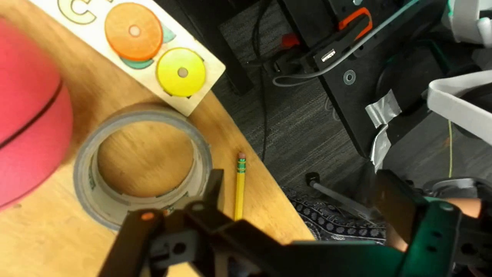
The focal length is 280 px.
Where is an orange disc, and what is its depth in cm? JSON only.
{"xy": [132, 24], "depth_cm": 18.6}
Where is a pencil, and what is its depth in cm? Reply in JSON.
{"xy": [241, 156], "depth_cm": 26.4}
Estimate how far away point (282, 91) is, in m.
1.26
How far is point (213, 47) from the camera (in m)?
1.08
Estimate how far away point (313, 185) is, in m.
1.35
